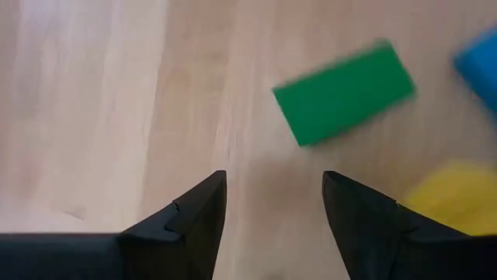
Is the green block at x=346, y=92 higher or lower than the gripper's aim point in the wrist camera, and by what distance? Offset is 3.7 centimeters up.
To center the yellow block at x=455, y=194 on the gripper's axis, what sideways and vertical motion is required? Move the gripper 7.6 centimeters to the right and 0.1 centimeters down.
What lateral offset do the fingertips have to make up to be aligned with the green block at x=346, y=92? For the green block at x=346, y=92: 3.5 centimeters to the right.
Does the TCP fall short of the green block at x=346, y=92 after 4 centimeters along its heading? True or false? False.
